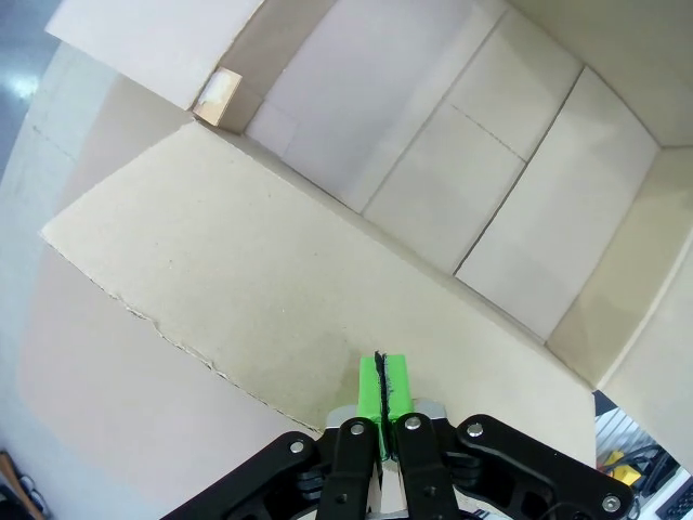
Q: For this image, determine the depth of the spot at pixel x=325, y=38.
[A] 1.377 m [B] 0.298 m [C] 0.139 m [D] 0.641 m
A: [B] 0.298 m
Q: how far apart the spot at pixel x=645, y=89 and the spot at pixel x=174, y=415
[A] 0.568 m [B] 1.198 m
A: [A] 0.568 m
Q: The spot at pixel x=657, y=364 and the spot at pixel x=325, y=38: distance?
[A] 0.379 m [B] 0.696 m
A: [A] 0.379 m
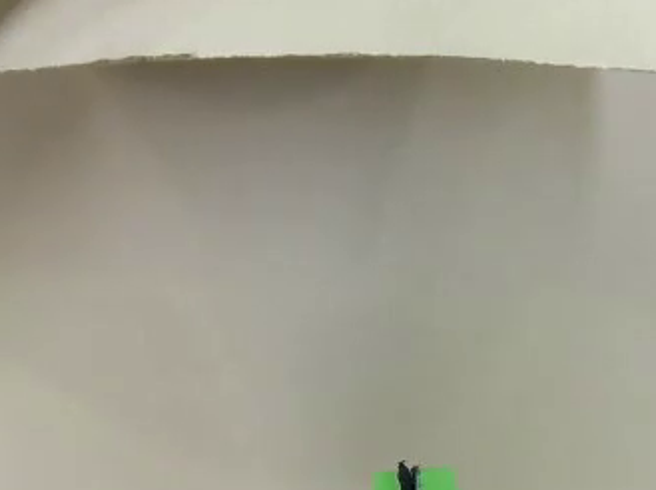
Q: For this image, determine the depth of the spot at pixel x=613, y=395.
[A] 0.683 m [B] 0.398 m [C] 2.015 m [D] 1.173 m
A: [B] 0.398 m
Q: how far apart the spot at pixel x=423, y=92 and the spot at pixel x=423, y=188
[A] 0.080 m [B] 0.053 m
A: [B] 0.053 m
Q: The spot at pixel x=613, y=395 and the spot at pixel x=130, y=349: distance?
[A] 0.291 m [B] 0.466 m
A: [A] 0.291 m
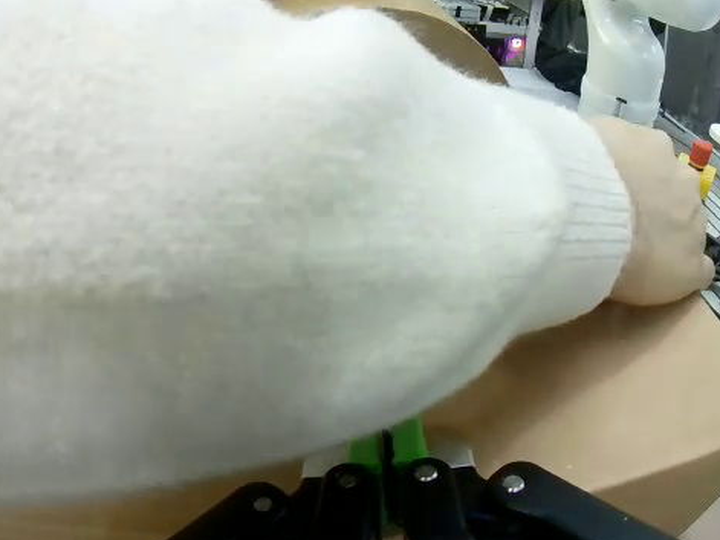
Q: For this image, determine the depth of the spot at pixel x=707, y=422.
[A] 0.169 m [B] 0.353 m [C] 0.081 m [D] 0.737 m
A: [A] 0.169 m
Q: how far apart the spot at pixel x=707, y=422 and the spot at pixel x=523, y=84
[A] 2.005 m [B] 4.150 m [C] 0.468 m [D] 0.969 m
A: [A] 2.005 m
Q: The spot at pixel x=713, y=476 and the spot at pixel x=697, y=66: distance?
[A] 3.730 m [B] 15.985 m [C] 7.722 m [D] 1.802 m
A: [A] 3.730 m
